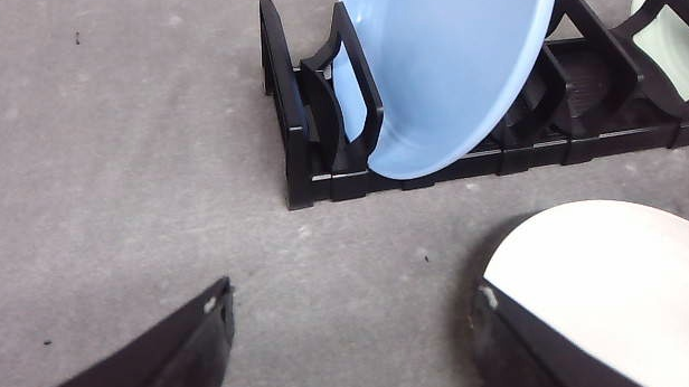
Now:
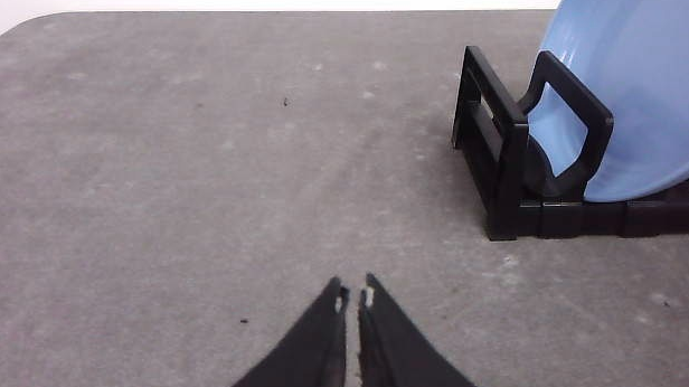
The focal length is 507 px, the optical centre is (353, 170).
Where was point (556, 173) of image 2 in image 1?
[348, 136]
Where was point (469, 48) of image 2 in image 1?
[262, 3]
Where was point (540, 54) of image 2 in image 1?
[336, 5]
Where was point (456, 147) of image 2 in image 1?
[267, 93]
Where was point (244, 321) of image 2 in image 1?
[47, 342]
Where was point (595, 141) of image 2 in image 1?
[370, 128]
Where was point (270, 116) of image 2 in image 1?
[59, 64]
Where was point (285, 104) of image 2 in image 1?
[78, 42]
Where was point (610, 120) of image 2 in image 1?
[380, 109]
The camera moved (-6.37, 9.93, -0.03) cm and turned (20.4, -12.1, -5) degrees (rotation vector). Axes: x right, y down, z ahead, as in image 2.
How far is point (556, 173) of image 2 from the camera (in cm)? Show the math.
In image 1: (348, 136)
Lens distortion: small
With the camera's turn undone = (348, 136) rotated by (-20.4, 12.1, 5) degrees = (454, 327)
Shift in y = 327 - 173 = 154 px
Pixels from centre = 327 - 170 = 157 px
Depth = (focal length · move down - pixels from centre · move ahead) / shift = (507 · 9.93 - 157 · (-0.03)) / 154 = (5034.51 - (-4.71)) / 154 = 5039.22 / 154 = 32.7 cm
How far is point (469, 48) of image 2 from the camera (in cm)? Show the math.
In image 1: (262, 3)
Lens distortion: small
With the camera's turn undone = (262, 3) rotated by (-20.4, 12.1, 5) degrees = (379, 188)
Shift in y = 188 - 48 = 140 px
Pixels from centre = 188 - 170 = 18 px
Depth = (focal length · move down - pixels from centre · move ahead) / shift = (507 · 9.93 - 18 · (-0.03)) / 140 = (5034.51 - (-0.54)) / 140 = 5035.05 / 140 = 36.0 cm
